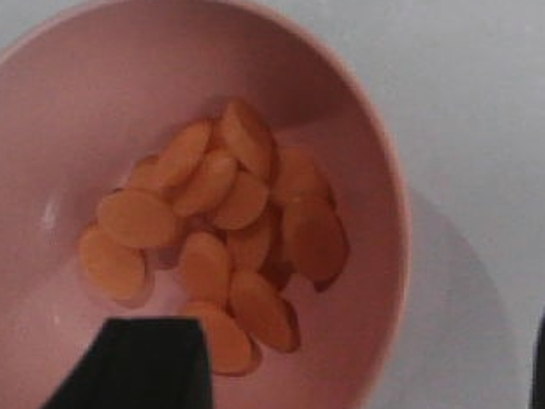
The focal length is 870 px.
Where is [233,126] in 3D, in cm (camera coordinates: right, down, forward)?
(-1.2, -2.4, 26.3)

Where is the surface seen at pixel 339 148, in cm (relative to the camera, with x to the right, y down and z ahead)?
(2.0, -1.6, 25.4)

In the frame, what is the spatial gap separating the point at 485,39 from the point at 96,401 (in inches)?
8.11

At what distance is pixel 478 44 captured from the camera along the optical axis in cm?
26.7

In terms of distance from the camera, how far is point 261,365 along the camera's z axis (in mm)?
260

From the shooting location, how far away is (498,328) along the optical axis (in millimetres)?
257

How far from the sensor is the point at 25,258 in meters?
0.27

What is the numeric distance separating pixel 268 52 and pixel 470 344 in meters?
0.10

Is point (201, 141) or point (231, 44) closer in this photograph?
point (231, 44)

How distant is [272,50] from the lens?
0.24 metres

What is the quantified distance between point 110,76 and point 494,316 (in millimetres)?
134

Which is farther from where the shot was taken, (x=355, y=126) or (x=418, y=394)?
(x=418, y=394)

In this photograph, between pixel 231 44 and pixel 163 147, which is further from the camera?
pixel 163 147

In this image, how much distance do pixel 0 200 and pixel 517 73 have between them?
160 millimetres

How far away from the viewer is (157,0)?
0.761 ft

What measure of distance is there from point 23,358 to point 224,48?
10.7cm

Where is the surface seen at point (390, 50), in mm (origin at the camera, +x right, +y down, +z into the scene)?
(38, -49, 273)

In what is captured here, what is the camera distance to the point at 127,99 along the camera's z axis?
0.27 meters

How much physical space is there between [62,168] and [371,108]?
0.343 ft

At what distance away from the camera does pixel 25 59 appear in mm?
245

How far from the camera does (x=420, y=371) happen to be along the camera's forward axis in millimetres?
262
